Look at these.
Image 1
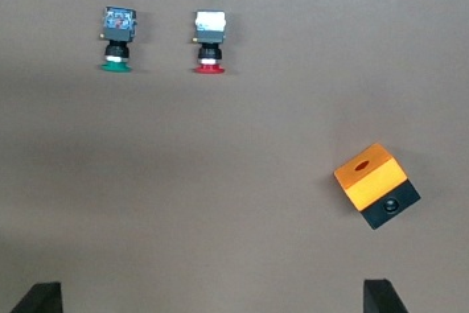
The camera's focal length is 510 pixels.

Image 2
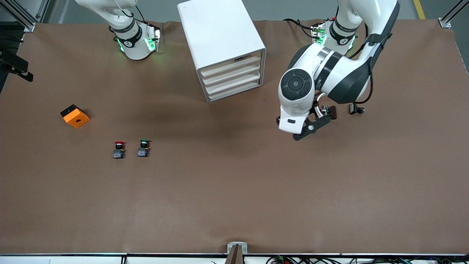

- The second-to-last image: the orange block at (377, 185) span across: 0.07 metres
